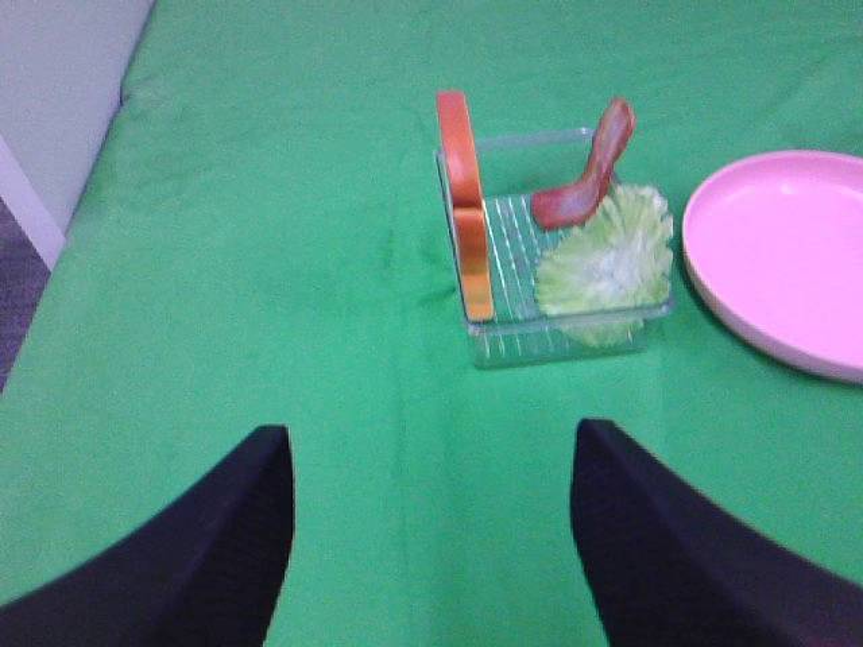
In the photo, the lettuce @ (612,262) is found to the right of the gripper.
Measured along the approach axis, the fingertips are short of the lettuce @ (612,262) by 0.346 m.
